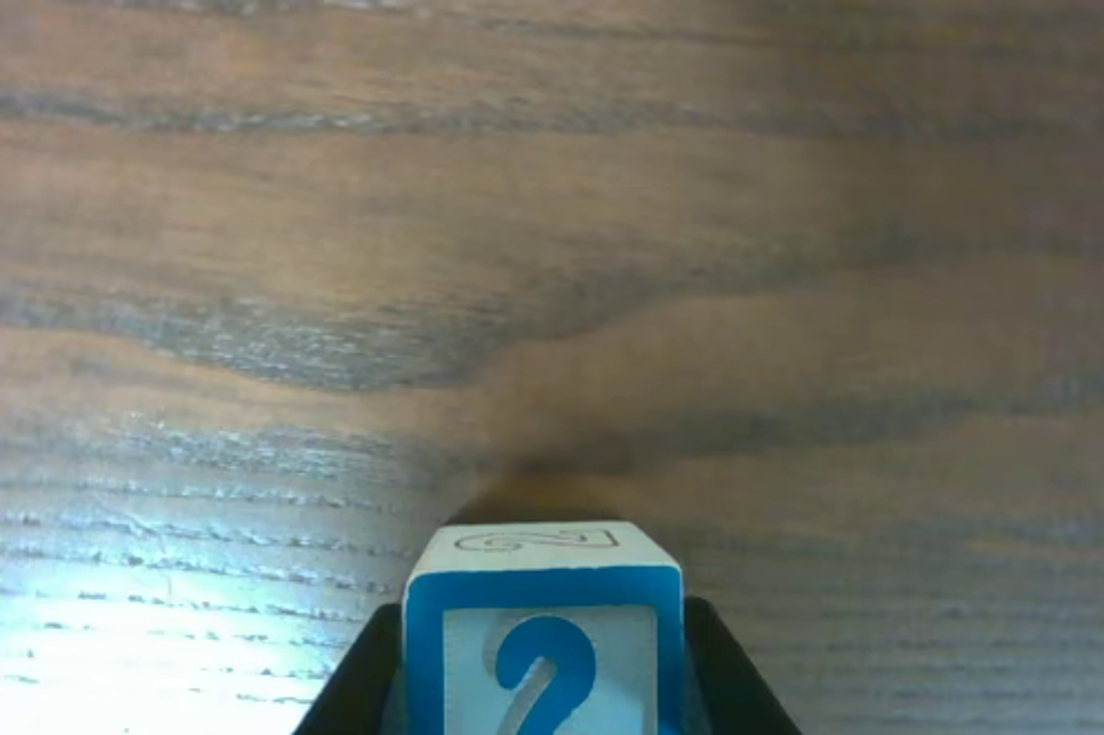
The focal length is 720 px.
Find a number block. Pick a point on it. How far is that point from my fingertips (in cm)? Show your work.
Where the fingertips would meet: at (529, 661), depth ≈ 9.5 cm
Number block: at (545, 640), depth ≈ 7.6 cm
Ahead = object depth - fingertip depth = 7.6 - 9.5 = -1.9 cm
Right of the fingertips ≈ 0.2 cm
Down from the fingertips ≈ -0.9 cm
Total distance = √(ahead² + right² + down²) = √((-1.9)² + 0.2² + (-0.9)²) = 2.1 cm
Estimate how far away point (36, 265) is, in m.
0.103
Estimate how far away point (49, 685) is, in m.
0.102
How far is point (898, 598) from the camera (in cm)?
10.9
